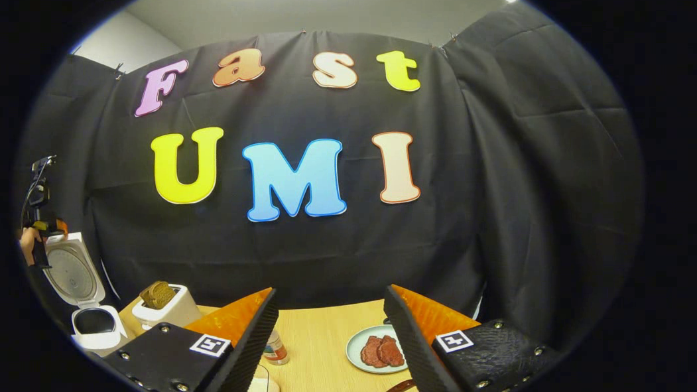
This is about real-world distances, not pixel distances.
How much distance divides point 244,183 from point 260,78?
491 mm

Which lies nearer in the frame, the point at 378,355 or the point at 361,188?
the point at 378,355

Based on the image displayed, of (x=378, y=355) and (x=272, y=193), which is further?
(x=272, y=193)

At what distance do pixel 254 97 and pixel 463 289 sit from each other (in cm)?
125.8

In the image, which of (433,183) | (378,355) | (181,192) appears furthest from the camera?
(433,183)

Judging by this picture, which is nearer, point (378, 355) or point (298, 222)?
point (378, 355)

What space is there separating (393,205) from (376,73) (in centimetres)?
64.8

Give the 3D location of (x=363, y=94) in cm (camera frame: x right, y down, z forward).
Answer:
(7.0, -46.4, 77.0)

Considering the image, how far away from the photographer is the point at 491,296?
636mm

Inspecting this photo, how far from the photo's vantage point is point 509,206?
653mm

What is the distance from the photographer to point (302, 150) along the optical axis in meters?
0.712

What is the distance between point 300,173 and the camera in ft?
2.326

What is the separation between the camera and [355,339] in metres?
0.424

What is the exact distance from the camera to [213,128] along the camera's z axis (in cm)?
63.6

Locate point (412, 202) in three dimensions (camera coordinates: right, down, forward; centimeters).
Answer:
(24.4, 2.7, 78.0)

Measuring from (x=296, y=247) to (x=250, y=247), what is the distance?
0.166 metres

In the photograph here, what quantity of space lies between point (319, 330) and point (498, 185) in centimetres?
86.3

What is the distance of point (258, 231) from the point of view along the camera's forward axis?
672 mm

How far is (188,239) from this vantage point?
1.996ft

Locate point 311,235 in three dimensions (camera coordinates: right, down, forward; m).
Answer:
(-0.125, 0.152, 0.708)

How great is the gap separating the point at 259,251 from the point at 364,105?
735 millimetres

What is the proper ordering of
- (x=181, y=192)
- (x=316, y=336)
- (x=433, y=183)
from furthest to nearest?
(x=433, y=183) → (x=181, y=192) → (x=316, y=336)

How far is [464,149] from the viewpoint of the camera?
832 mm
